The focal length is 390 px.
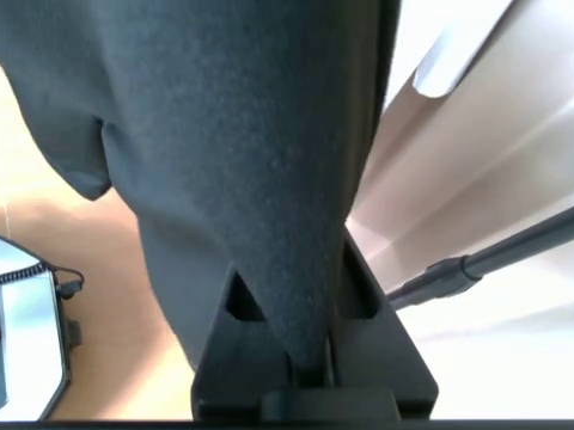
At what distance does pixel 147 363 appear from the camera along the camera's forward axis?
99.7 centimetres

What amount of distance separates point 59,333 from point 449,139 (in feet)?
2.654

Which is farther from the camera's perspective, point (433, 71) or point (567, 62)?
point (433, 71)

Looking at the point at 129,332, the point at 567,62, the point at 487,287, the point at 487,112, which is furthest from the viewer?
the point at 129,332

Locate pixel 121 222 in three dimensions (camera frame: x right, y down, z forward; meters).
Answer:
(-0.505, 0.023, 1.135)

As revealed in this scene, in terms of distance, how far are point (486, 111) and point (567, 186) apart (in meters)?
0.144

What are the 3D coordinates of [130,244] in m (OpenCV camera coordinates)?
(-0.467, 0.087, 1.114)

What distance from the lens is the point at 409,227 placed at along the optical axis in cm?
81.0

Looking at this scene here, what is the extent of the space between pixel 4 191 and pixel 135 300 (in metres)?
0.519

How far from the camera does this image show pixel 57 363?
0.726 metres

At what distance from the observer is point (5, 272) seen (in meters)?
0.758

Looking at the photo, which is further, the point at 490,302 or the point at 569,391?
the point at 490,302

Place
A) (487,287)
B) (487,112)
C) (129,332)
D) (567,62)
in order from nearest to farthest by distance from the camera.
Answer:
(567,62)
(487,112)
(487,287)
(129,332)

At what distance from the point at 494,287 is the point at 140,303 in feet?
2.840

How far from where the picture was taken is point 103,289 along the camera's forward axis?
1043mm

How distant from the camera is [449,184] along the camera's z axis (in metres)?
0.669

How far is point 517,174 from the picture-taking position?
0.530 m

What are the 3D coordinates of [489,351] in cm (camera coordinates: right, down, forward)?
(33.3, 22.6, 65.5)

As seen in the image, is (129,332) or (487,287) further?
(129,332)

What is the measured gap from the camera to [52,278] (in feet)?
2.592

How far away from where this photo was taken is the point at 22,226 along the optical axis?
3.460 ft

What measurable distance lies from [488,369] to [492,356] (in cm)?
2.2

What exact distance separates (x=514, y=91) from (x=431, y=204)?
10.70 inches
